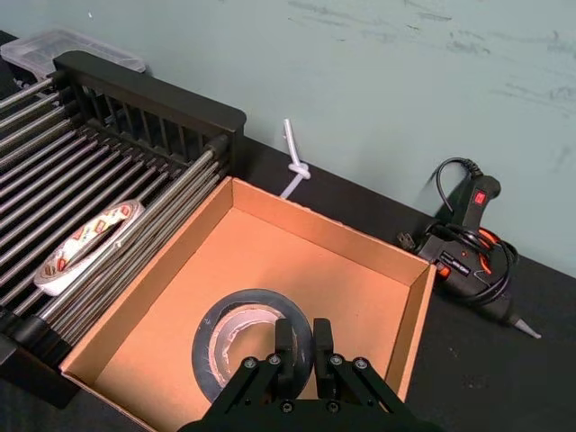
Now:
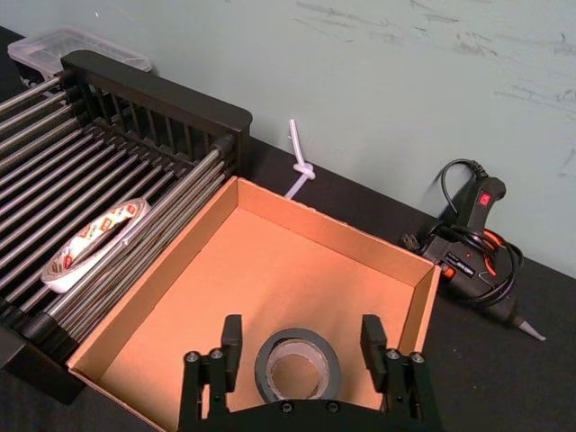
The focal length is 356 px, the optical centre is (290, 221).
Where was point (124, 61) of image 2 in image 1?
[118, 62]
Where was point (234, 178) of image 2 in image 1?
[228, 179]
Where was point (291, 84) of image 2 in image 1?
[285, 83]
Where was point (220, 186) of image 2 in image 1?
[215, 187]
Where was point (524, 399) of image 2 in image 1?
[520, 397]
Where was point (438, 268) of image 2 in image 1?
[434, 267]
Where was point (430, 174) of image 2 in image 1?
[425, 173]
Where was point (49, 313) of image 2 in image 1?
[42, 317]
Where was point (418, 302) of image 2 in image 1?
[413, 302]
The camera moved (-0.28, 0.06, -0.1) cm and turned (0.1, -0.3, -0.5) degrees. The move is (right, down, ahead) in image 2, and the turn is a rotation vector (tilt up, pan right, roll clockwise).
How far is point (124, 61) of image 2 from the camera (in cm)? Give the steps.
Match in image 1: (118, 62)
Lens distortion: small
Corrected for the turn = (118, 62) rotated by (-0.1, 0.3, 0.5) degrees = (122, 62)
Shift in x = 122 - 124 = -2 px, too small to triangulate
Depth ≈ 42.8 cm
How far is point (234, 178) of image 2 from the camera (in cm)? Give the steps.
Match in image 1: (228, 179)
Lens distortion: small
Corrected for the turn = (228, 179) rotated by (-0.1, 0.3, 0.5) degrees = (230, 179)
Shift in x = 230 - 234 = -4 px, too small to triangulate
Depth ≈ 33.0 cm
